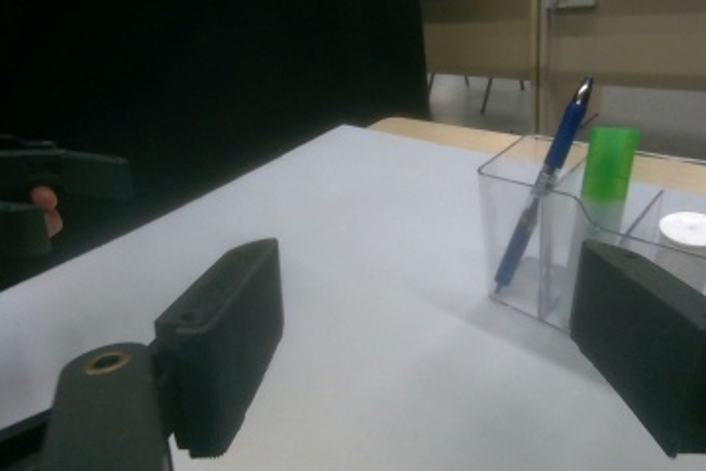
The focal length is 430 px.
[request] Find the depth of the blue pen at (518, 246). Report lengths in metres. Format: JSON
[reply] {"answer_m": 0.258}
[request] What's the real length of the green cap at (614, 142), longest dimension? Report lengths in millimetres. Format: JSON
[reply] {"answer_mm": 40}
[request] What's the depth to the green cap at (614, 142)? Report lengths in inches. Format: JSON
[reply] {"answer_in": 9.1}
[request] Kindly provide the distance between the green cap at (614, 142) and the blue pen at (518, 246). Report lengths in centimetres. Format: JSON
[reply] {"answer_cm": 7.7}
